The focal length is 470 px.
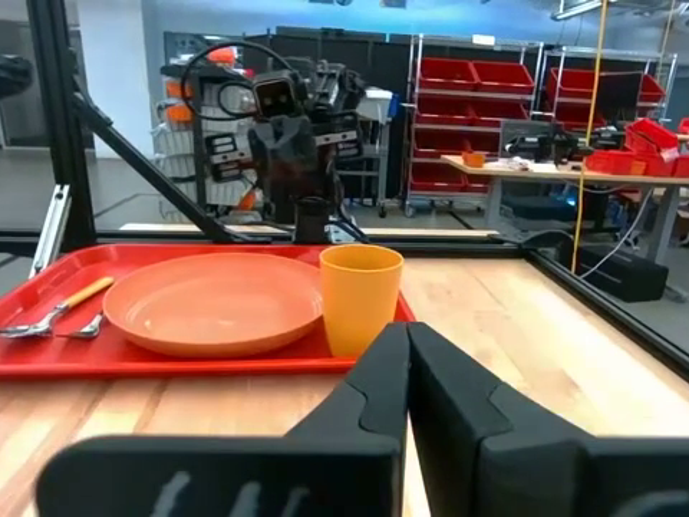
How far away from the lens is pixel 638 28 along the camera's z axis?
451.3cm

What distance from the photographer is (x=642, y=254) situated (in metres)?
3.02

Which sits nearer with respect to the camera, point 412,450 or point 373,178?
point 412,450

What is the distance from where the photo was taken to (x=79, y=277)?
2.013ft

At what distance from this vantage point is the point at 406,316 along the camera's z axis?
1.717 feet

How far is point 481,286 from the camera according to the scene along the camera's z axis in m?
0.65

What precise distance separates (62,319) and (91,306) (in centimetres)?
3.7

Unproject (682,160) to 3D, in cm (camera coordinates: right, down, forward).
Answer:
(180.2, -52.4, 240.9)

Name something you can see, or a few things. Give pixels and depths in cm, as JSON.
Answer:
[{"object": "cup", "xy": [362, 293], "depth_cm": 40.4}, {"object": "plate", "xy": [214, 300], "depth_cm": 54.3}]

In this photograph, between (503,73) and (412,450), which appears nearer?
(412,450)

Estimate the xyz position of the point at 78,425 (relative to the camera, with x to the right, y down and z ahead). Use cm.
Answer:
(-19.9, 12.5, 35.0)

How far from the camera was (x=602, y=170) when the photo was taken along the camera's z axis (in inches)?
95.77

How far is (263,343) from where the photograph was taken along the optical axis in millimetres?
427

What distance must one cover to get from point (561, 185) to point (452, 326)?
3.08 m

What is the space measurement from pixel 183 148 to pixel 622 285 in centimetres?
260.1

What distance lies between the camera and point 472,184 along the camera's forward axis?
3791 millimetres

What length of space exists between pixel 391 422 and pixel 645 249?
3.64 meters

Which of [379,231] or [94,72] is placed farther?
[94,72]
